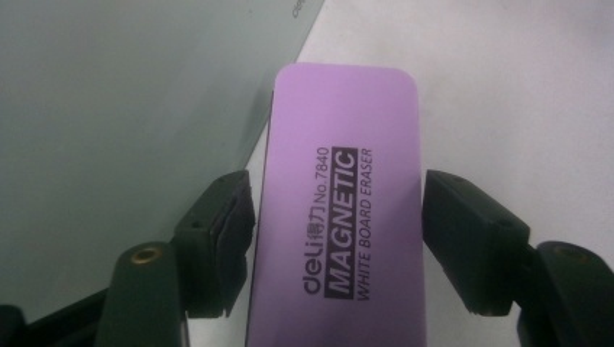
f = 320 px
From where the camera is, is the spot at (x=325, y=142) the more distant one compared to the spot at (x=477, y=143)?
1: Yes
2: No
2: No
which one closer to camera, the spot at (x=498, y=122) or the spot at (x=293, y=324)?
1: the spot at (x=498, y=122)
2: the spot at (x=293, y=324)
2: the spot at (x=293, y=324)
Can you see whether the spot at (x=278, y=265) or the spot at (x=519, y=210) is farther from the camera?
1: the spot at (x=519, y=210)
2: the spot at (x=278, y=265)
1: the spot at (x=519, y=210)
Tell me how far into the scene the spot at (x=584, y=295) sits, measured from the camera.
1: 5.2 cm
2: 0.9 cm
3: 2.9 cm
4: 1.6 cm
1: 5.2 cm
How far from the spot at (x=278, y=265) is the spot at (x=584, y=295)?
1: 6.1 cm
2: 8.7 cm
3: 4.2 cm
1: 6.1 cm
What distance separates the spot at (x=325, y=142) from the spot at (x=477, y=143)?
1: 8.2 cm
2: 1.7 cm
3: 3.7 cm
1: 8.2 cm
